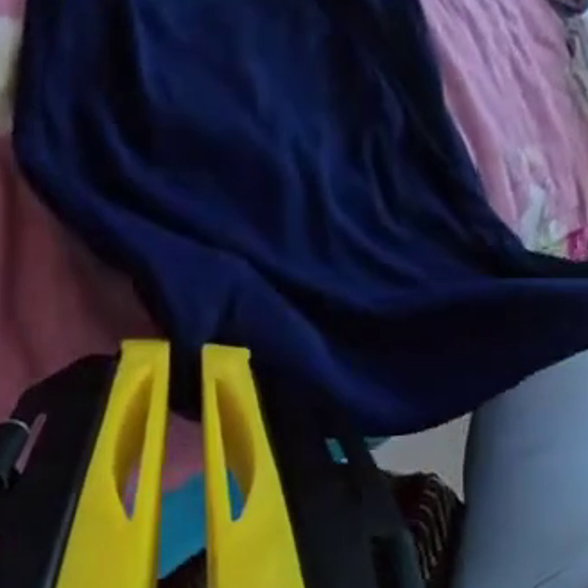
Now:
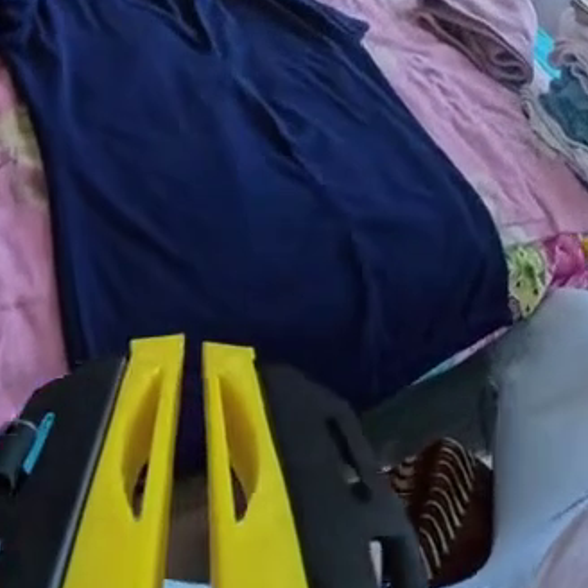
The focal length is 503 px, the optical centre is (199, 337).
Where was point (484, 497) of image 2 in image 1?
[457, 547]
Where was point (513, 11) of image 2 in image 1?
out of view
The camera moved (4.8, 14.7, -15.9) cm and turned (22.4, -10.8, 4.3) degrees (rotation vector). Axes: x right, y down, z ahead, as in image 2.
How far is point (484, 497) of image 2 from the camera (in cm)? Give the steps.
In image 1: (457, 547)
Lens distortion: too large to triangulate
Depth by eye ≈ 40.3 cm
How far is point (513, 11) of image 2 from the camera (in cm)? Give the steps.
In image 1: out of view, so can't triangulate
Depth by eye ≈ 78.4 cm
